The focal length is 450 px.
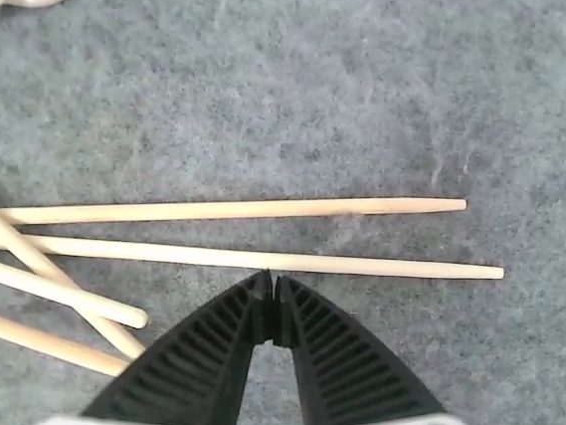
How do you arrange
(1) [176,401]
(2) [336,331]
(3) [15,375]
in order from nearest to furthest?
(1) [176,401], (2) [336,331], (3) [15,375]

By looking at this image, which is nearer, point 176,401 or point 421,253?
point 176,401

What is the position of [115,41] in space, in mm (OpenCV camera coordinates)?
(-58, -59, 160)

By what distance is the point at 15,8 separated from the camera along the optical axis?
15.9 centimetres

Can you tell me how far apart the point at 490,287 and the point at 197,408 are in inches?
4.68

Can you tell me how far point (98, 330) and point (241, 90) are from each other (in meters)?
0.093

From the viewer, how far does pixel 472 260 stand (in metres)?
0.159

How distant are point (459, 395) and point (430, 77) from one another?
11.5cm

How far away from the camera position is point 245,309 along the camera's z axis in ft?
0.375

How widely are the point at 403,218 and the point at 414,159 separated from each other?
2.2 cm

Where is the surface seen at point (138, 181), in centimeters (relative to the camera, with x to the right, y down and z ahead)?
(-4.9, -1.1, 15.7)

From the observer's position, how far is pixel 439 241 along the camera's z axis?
0.521 ft

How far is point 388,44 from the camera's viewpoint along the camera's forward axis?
164 mm

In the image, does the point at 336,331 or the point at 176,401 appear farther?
the point at 336,331

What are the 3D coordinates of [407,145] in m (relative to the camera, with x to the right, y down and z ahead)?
(0.045, -0.024, 0.161)

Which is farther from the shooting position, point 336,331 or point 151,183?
point 151,183

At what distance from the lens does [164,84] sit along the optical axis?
16.0cm

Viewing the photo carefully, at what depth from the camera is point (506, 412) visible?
155 mm

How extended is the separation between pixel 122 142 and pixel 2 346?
7.7 centimetres

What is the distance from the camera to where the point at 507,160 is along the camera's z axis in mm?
162

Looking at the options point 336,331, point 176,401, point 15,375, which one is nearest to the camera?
point 176,401

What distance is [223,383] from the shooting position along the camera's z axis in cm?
8.9

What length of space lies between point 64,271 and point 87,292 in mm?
17
